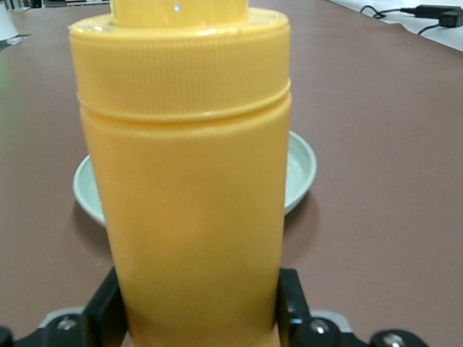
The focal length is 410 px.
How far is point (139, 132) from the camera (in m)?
0.100
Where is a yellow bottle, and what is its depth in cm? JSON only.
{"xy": [183, 71], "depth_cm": 9.4}
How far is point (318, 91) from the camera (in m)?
0.571
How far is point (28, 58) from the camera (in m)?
0.825
